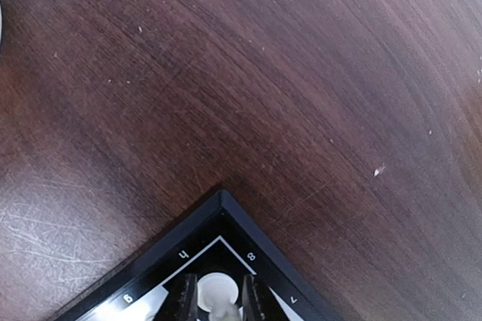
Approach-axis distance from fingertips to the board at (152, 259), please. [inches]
approximately 0.6 in
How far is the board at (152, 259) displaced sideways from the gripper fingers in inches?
1.1 in to the left
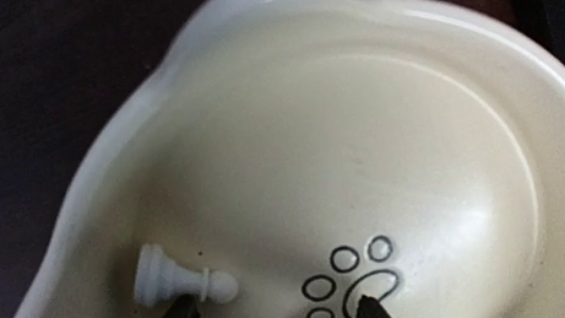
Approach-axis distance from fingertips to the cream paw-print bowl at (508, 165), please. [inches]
approximately 0.5 in
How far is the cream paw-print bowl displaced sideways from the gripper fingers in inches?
2.2 in to the right
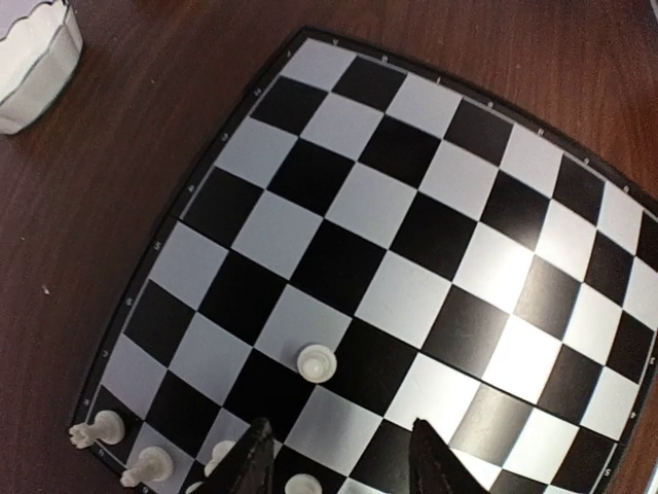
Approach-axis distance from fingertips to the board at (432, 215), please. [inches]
approximately 3.3 in
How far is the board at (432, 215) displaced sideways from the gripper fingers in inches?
1.6 in to the right
